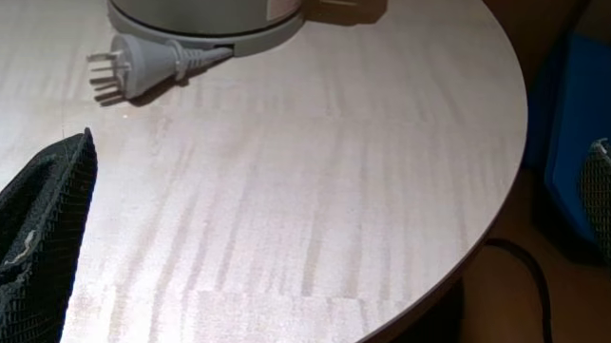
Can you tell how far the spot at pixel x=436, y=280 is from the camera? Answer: 283 mm
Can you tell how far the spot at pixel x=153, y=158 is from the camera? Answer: 330 mm
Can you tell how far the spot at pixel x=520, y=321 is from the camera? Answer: 637 mm
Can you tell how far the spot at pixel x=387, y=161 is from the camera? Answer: 339 mm
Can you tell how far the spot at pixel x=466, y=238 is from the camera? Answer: 302 mm
